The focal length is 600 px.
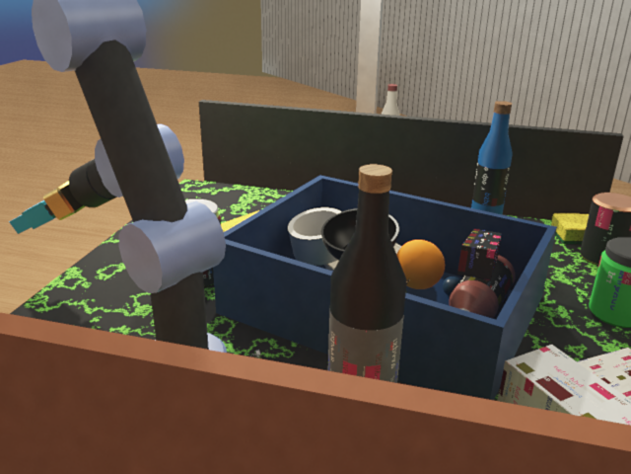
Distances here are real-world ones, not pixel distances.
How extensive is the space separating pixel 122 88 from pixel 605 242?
0.798 metres

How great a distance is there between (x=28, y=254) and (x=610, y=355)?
2181 millimetres

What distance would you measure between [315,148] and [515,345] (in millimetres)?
750

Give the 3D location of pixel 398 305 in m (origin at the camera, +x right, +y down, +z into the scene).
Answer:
(0.081, 0.067, 0.586)

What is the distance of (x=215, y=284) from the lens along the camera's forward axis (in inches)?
33.62

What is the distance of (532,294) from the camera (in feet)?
2.670

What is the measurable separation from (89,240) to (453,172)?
66.02 inches

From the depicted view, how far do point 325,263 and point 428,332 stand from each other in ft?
0.854

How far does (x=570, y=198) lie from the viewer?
1.289 metres

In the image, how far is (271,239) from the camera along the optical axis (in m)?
0.943

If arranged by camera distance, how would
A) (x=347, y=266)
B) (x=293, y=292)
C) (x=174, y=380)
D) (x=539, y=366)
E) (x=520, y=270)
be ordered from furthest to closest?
1. (x=520, y=270)
2. (x=293, y=292)
3. (x=539, y=366)
4. (x=347, y=266)
5. (x=174, y=380)

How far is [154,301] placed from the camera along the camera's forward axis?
0.677 metres

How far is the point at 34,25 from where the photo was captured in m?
0.629

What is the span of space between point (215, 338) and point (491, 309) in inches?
14.64

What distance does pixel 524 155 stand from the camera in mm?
1275

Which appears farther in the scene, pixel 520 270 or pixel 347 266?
pixel 520 270

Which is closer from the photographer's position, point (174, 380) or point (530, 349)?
point (174, 380)

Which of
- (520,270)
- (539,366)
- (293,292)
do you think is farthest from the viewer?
(520,270)

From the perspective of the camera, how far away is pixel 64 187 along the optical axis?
83.0 cm

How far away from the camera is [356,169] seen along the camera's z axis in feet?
4.541

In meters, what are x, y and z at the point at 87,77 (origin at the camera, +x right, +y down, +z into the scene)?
(-0.236, -0.164, 0.619)

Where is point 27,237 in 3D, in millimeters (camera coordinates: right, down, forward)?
(-1188, 2, 2472)

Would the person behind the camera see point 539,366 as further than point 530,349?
No
